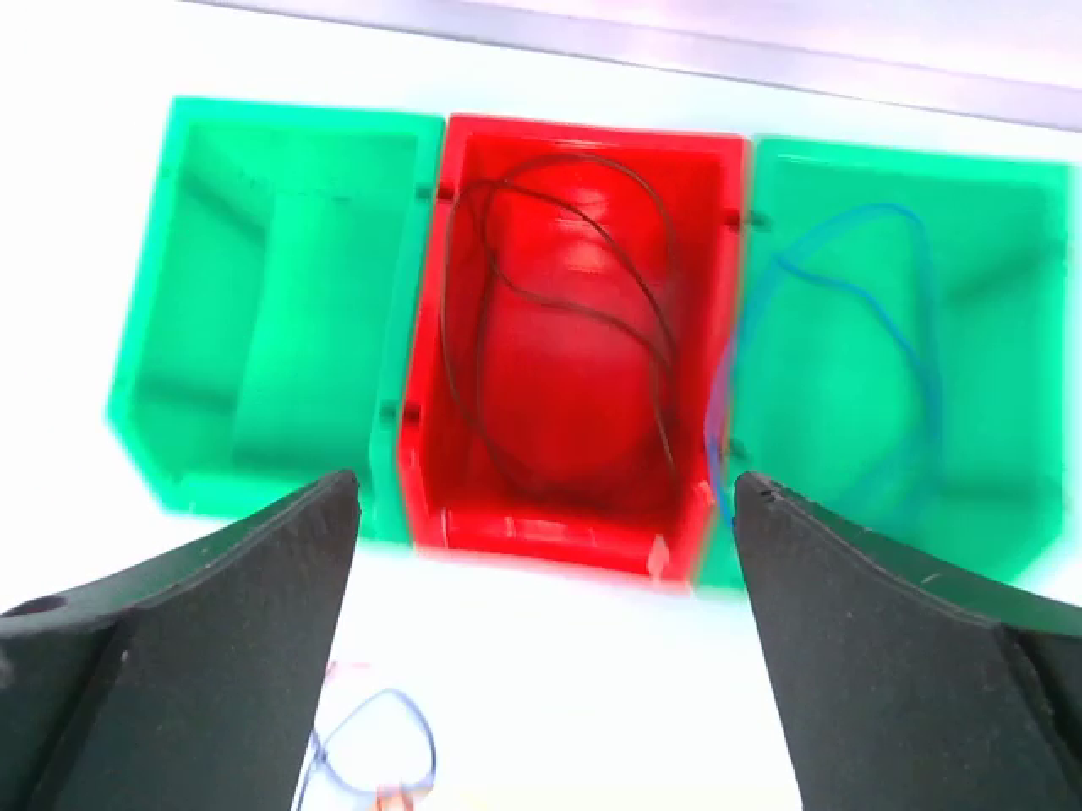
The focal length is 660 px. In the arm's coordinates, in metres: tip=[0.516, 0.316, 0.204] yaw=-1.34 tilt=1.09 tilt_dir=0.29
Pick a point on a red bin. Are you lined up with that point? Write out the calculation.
Red bin: pixel (550, 440)
Spot straight below the gripper: (579, 512)
Offset right in the picture ≈ -0.016 m
Offset up in the picture ≈ 0.037 m
Picture right, in the arm's axes = (cos(yaw), sin(yaw)) = (cos(-1.34), sin(-1.34)) = (0.229, -0.973)
Picture up, in the arm's axes = (-sin(yaw), cos(yaw)) = (0.973, 0.229)
Move = offset right * picture right + offset up * picture up = -0.016 * (0.229, -0.973) + 0.037 * (0.973, 0.229) = (0.032, 0.024) m
Target = tip + move = (0.516, 0.316) + (0.032, 0.024) = (0.548, 0.340) m
Length of the move = sqrt(0.032^2 + 0.024^2) = 0.040 m
Lined up (within 0.02 m)? 0.040 >= 0.02, so no
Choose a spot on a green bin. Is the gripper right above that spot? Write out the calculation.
Green bin: pixel (261, 379)
Spot straight below the gripper: (579, 512)
Offset right in the picture ≈ -0.165 m
Offset up in the picture ≈ 0.070 m
Picture right, in the arm's axes = (cos(yaw), sin(yaw)) = (cos(-1.34), sin(-1.34)) = (0.229, -0.973)
Picture up, in the arm's axes = (-sin(yaw), cos(yaw)) = (0.973, 0.229)
Move = offset right * picture right + offset up * picture up = -0.165 * (0.229, -0.973) + 0.070 * (0.973, 0.229) = (0.030, 0.177) m
Target = tip + move = (0.516, 0.316) + (0.030, 0.177) = (0.546, 0.493) m
Length of the move = sqrt(0.030^2 + 0.177^2) = 0.180 m
Lined up (within 0.02 m)? 0.180 >= 0.02, so no
